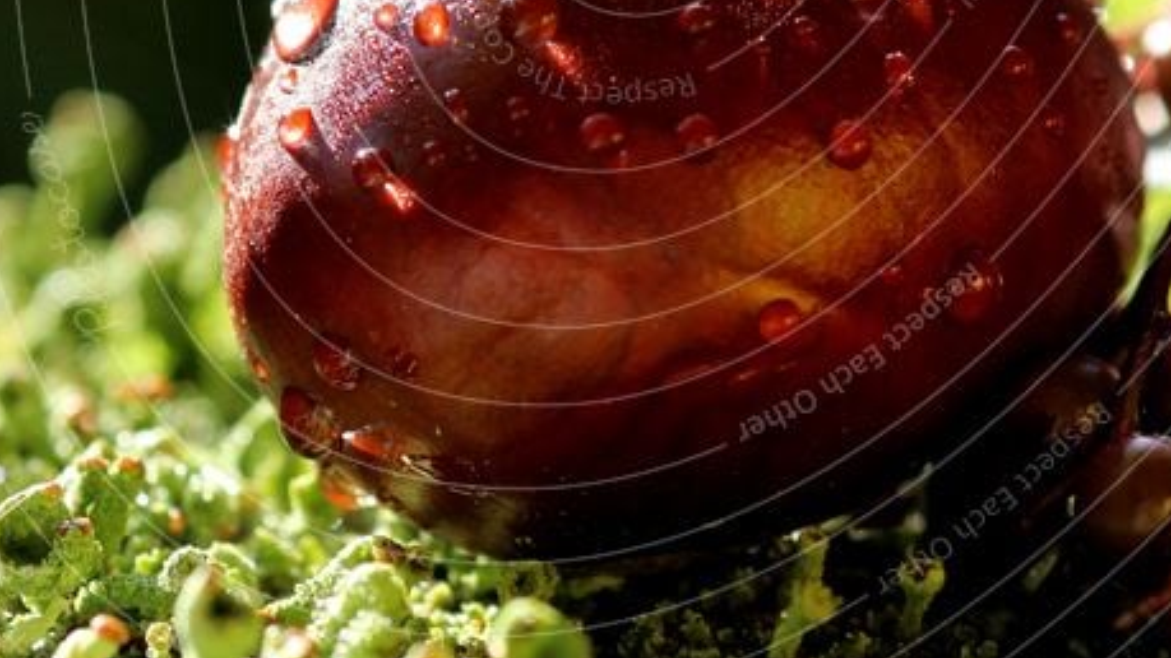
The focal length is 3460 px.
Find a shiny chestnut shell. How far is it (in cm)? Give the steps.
Pixel: (669, 167)
Edges: (233, 289), (1113, 52)
Size in pixels = √((1113 − 233)² + (289 − 52)²) = 911 px
Actual size ≈ 3.2 cm
Depth = focal length × actual size / size in pixels = 3460 × 3.2 / 911 = 12.2 cm
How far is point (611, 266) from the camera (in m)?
0.119
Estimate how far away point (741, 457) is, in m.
0.123
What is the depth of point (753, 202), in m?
0.119
